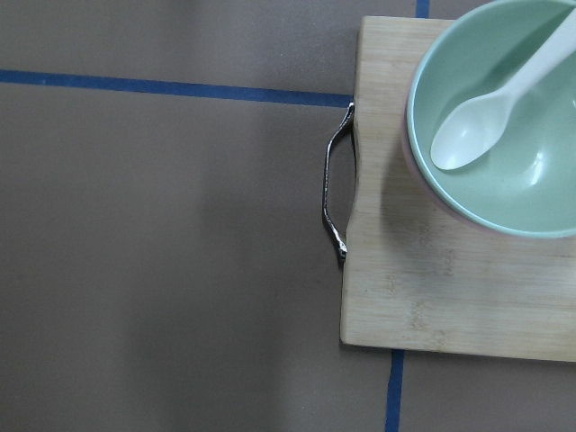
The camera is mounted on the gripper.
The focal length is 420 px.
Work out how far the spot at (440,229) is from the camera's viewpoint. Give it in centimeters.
29 cm from the camera.
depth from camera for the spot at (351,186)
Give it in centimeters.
Its depth is about 31 cm.
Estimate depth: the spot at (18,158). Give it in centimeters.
It's about 32 cm away.
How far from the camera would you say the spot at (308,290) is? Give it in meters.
It's 0.31 m away.
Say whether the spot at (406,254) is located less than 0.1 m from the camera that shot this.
no
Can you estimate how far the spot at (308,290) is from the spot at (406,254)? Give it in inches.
The distance is about 3 in.
